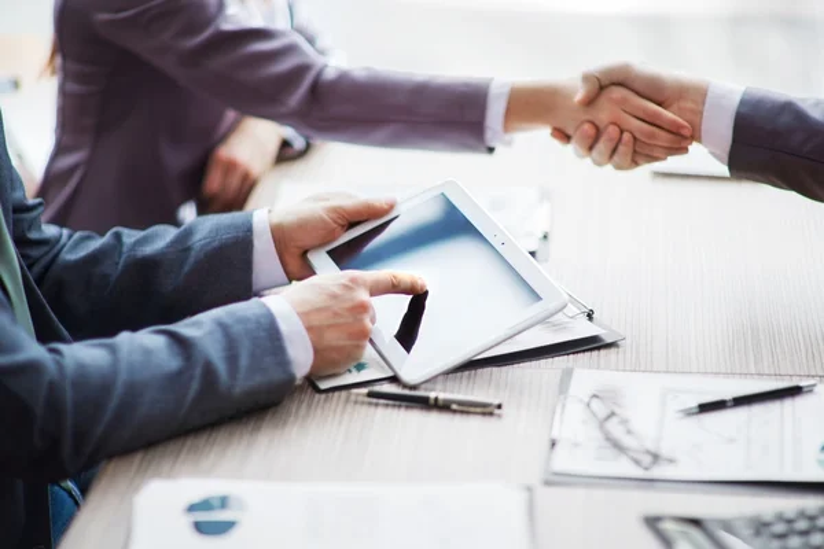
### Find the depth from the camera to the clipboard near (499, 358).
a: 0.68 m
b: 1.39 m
b

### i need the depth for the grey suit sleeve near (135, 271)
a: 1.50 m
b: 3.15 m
a

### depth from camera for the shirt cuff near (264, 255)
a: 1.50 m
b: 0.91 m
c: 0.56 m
a

